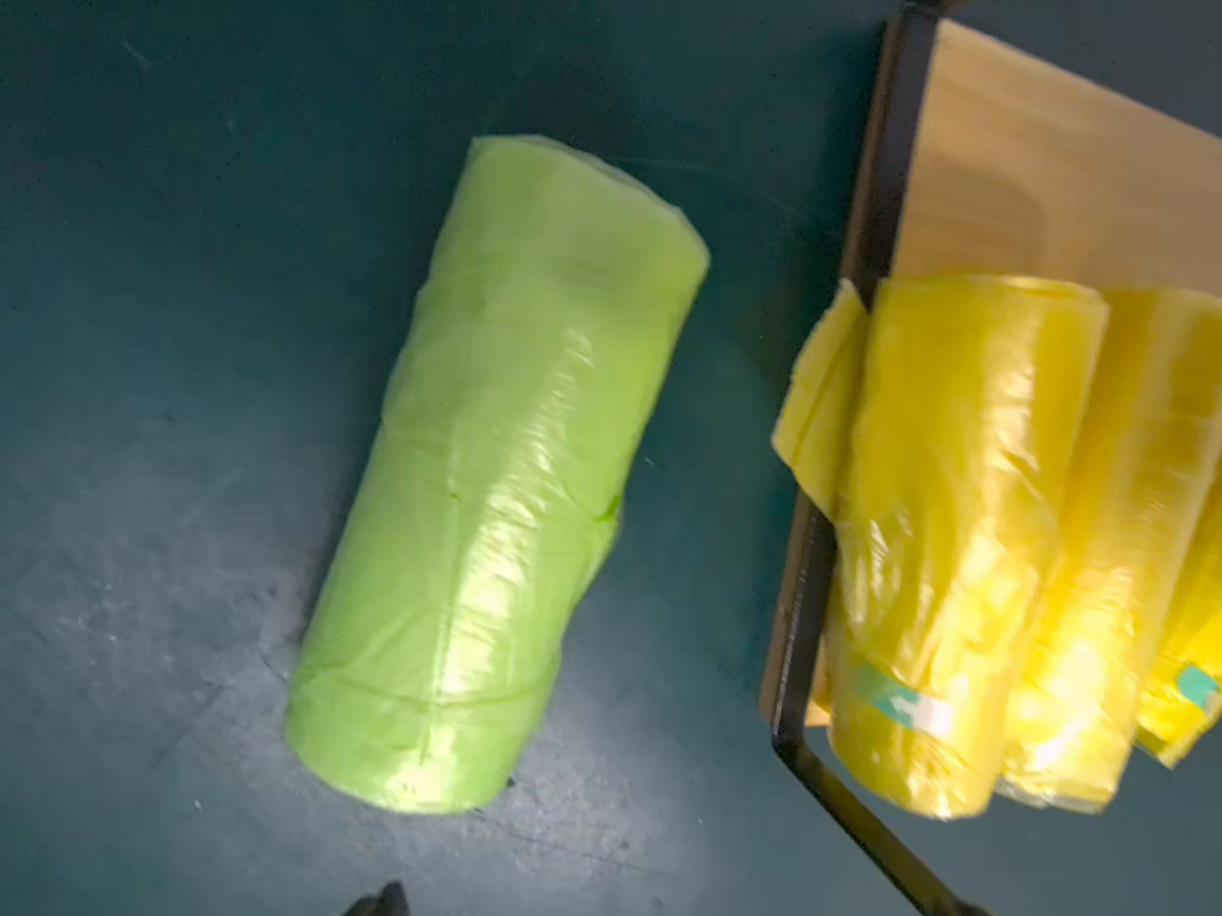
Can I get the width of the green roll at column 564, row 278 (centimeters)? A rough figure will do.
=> 5
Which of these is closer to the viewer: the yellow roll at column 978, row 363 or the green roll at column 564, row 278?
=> green roll
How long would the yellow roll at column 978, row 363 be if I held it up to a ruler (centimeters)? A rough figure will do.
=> 13
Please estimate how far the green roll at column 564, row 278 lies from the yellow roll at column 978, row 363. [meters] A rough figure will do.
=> 0.09
